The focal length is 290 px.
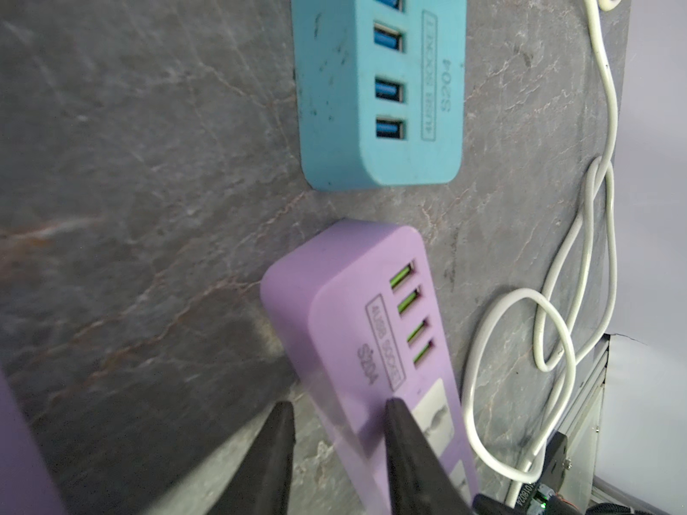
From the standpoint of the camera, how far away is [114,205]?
2.74 inches

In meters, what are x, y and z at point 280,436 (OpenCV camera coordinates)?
(-0.017, 0.044, 0.076)

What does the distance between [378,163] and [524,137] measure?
0.574 ft

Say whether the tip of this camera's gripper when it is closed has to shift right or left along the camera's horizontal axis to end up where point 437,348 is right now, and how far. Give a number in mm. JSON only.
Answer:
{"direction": "right", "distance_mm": 40}

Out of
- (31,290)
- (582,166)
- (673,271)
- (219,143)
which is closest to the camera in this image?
(31,290)

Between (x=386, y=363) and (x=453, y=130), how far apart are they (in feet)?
0.250

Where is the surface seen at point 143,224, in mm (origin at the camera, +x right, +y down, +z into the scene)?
(-52, -8, 74)

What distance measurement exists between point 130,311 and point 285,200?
54 mm

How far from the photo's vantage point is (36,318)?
0.064m

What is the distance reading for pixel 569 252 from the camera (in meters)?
0.294

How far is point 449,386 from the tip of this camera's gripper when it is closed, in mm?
55

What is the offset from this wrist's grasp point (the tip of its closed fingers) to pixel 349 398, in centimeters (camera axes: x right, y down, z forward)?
(0.6, -1.1, -0.9)

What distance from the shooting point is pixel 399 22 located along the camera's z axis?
0.260ft

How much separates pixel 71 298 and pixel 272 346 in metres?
0.057

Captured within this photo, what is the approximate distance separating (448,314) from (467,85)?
117mm

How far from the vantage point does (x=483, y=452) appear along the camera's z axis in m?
0.206

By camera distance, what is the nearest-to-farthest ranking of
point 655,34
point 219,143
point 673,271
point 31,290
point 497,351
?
point 31,290 → point 219,143 → point 497,351 → point 655,34 → point 673,271

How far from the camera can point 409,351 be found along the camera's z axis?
101mm

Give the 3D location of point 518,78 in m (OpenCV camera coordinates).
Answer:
(0.111, -0.106, 0.187)

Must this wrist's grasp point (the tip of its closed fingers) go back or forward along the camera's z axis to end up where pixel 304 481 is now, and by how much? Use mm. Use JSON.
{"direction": "forward", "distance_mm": 25}

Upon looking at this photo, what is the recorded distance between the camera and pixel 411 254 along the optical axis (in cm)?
9.5

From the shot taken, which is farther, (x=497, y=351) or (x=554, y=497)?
(x=554, y=497)

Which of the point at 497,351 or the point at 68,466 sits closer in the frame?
the point at 68,466

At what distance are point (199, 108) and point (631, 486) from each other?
33.65 inches

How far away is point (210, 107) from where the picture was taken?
0.262 feet

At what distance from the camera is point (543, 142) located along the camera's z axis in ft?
0.736

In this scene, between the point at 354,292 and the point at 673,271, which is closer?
the point at 354,292
